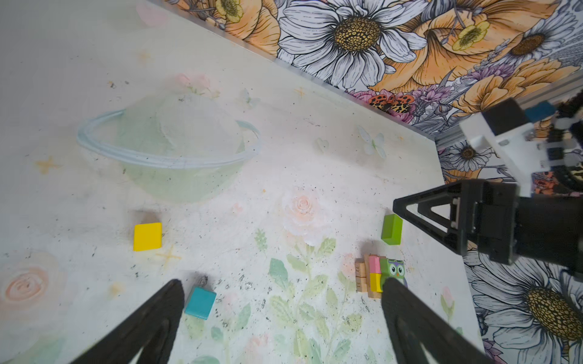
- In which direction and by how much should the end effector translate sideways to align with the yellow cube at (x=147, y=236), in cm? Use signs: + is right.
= -17.3
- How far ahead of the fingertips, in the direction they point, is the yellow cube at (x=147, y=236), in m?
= 0.143
